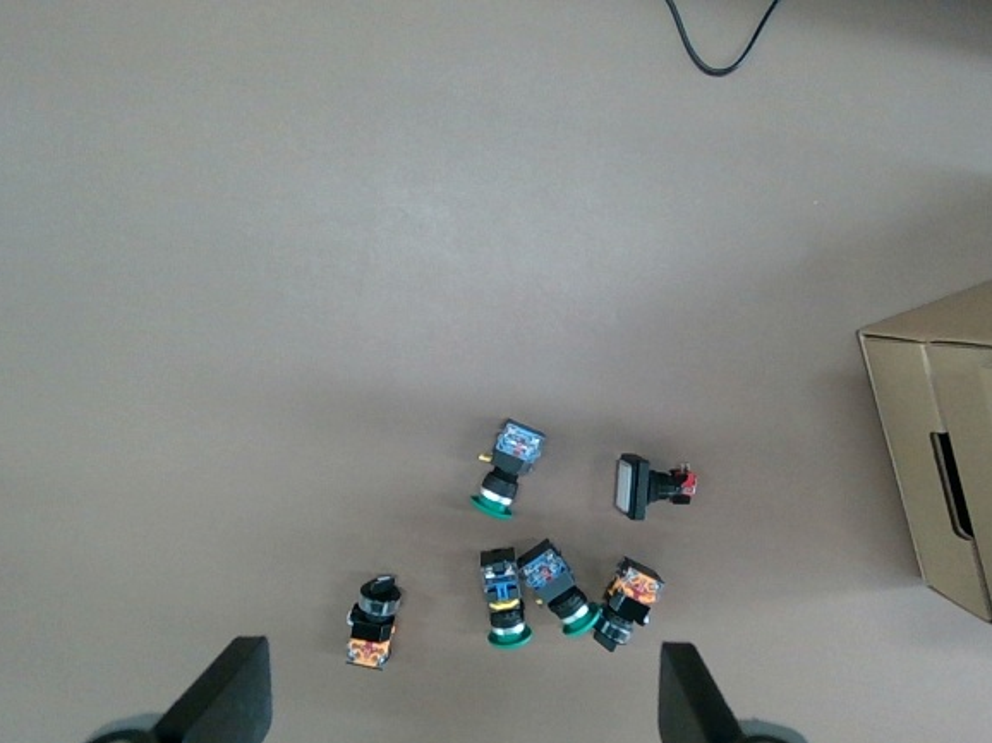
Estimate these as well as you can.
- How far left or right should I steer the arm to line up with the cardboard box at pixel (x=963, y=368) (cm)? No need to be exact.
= right 31
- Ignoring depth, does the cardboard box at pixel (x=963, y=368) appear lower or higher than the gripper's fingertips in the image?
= higher
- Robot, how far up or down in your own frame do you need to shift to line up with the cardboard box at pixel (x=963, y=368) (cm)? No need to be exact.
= up 6
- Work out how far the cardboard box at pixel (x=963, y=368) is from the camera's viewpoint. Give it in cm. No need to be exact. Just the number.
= 44
